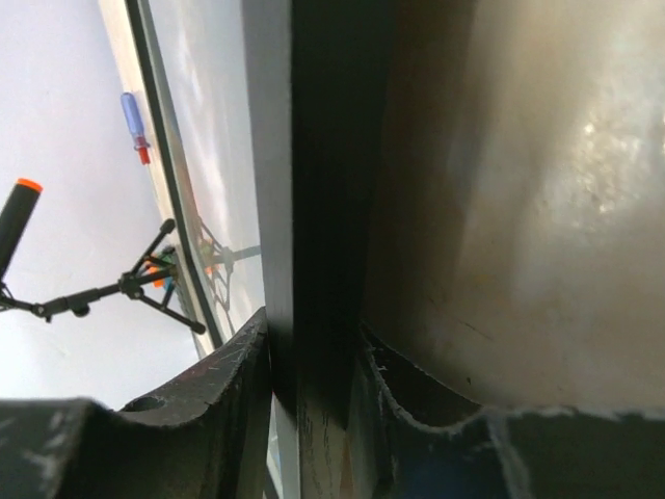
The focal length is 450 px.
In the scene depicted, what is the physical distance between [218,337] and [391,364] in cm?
45.8

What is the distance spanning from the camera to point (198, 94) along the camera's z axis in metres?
0.254

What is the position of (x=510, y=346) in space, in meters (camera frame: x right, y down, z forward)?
(0.034, 0.018, 0.085)

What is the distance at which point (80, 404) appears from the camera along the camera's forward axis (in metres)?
0.034

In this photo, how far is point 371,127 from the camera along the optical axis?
79 mm

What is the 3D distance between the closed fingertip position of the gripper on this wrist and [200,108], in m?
0.167

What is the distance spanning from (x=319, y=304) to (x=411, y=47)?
0.180ft

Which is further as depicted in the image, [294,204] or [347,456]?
[347,456]

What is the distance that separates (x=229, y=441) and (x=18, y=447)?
3.9cm

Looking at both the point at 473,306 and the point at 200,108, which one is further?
the point at 200,108

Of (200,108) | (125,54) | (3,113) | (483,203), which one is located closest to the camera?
(483,203)

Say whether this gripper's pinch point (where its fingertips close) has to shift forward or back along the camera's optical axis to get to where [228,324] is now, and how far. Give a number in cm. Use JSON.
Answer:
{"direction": "forward", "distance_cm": 27.0}

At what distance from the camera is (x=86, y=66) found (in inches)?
29.48

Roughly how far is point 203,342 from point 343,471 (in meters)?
0.660

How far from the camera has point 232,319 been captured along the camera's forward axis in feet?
1.281

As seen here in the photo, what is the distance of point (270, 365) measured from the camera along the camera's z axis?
0.403ft

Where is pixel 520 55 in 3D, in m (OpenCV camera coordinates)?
(0.027, -0.028, 0.066)

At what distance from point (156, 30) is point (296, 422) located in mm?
290

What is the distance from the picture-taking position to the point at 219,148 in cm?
24.8

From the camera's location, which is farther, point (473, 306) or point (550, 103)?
point (473, 306)

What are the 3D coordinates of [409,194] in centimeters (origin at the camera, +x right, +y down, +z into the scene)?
(1.7, -1.2, 10.0)

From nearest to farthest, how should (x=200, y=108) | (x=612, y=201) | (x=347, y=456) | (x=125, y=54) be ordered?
(x=612, y=201), (x=347, y=456), (x=200, y=108), (x=125, y=54)

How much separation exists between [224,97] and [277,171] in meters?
0.145

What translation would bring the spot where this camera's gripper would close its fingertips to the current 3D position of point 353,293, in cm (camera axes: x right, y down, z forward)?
(1.2, -1.2, -4.7)

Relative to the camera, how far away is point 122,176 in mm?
810

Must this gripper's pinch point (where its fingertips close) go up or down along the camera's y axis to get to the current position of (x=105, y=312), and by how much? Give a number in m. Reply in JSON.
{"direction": "down", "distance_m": 0.099}

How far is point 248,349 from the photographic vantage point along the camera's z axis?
10.1cm
